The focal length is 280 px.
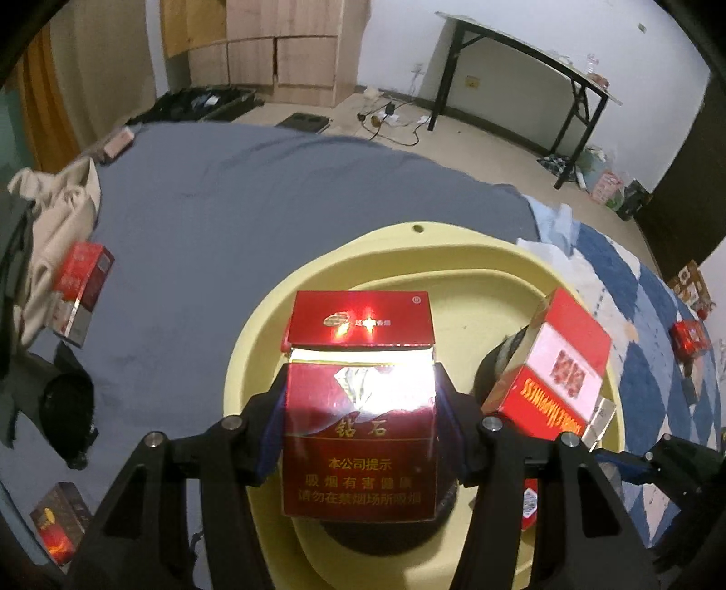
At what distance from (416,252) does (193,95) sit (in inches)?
66.92

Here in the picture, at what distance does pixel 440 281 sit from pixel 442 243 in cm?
2.4

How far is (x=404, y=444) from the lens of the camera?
89 millimetres

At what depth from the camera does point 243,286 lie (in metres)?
0.179

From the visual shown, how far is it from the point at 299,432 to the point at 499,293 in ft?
0.529

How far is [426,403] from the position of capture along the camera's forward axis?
0.096 m

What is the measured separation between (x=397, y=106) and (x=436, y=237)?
165.2 cm

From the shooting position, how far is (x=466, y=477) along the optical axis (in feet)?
0.198

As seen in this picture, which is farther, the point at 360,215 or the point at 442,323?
the point at 360,215

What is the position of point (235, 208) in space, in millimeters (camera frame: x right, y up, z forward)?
(-102, 72, 205)

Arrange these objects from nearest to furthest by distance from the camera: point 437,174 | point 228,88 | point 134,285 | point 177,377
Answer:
point 177,377 → point 134,285 → point 437,174 → point 228,88

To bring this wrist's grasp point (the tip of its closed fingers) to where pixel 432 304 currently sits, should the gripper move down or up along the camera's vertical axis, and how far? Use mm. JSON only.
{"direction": "up", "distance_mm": 30}

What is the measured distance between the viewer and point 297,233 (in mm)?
202

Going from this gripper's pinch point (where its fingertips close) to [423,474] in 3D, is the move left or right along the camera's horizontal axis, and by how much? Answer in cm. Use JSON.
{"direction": "right", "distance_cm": 2.3}

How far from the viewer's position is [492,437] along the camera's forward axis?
67 millimetres

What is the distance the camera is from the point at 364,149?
0.258 meters

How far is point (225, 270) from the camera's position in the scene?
182mm

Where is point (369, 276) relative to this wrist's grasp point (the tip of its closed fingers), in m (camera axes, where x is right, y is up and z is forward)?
(0.006, 0.048, 0.040)

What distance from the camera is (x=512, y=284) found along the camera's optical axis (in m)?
0.178

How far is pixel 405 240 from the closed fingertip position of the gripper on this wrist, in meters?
0.087

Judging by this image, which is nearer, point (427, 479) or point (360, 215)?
point (427, 479)

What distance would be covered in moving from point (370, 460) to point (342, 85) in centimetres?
172.6

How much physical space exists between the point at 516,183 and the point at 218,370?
144.5 cm

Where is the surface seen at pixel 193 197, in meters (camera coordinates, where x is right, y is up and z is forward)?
(-0.148, 0.089, 0.205)

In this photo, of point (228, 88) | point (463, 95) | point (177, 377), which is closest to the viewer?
point (177, 377)

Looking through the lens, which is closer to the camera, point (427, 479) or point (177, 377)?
point (427, 479)

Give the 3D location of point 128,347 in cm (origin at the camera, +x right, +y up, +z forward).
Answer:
(-16.6, -3.6, 14.6)
